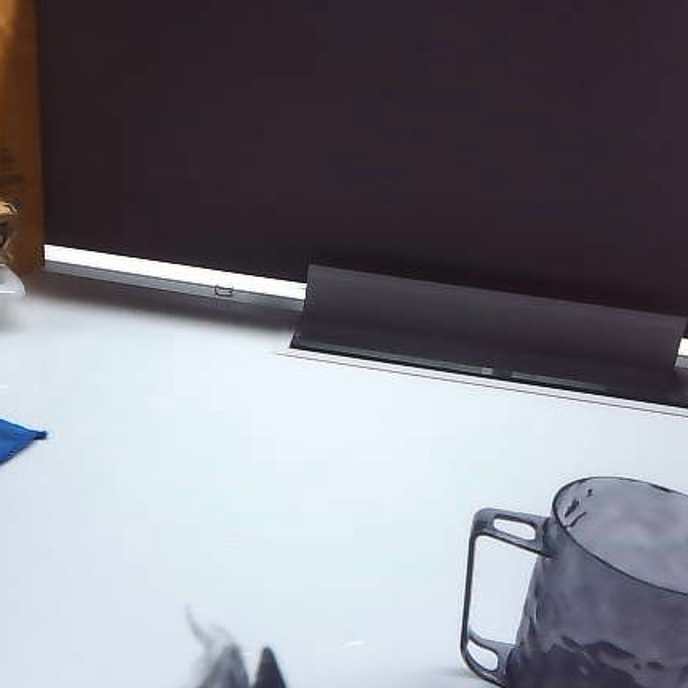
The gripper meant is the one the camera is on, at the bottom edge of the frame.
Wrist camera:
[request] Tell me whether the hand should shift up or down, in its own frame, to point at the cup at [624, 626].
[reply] Down
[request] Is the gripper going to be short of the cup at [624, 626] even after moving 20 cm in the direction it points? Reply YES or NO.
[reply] NO
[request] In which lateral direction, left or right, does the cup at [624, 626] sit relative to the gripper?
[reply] Right
